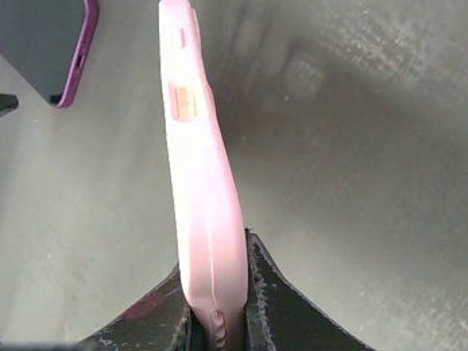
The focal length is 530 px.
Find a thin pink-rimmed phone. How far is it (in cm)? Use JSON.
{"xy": [211, 232], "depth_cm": 9.8}
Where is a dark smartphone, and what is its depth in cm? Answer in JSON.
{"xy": [34, 14], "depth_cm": 32.0}
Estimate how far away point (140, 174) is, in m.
0.277
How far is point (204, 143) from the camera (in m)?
0.114
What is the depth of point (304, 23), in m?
0.207
